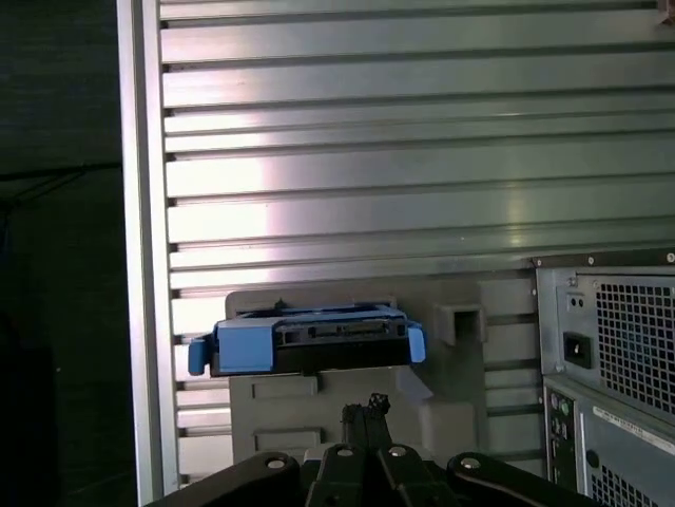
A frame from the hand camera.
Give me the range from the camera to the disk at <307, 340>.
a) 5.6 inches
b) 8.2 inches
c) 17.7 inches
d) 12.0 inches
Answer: b)
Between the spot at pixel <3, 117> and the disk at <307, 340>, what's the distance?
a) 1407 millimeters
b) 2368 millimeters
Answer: a)
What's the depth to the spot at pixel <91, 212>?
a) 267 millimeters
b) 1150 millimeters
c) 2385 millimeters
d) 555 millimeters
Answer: b)
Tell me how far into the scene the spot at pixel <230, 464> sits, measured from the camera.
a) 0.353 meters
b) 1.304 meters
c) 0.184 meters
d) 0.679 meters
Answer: a)
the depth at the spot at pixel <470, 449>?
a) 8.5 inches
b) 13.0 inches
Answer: a)
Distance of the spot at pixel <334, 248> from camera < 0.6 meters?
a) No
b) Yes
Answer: b)
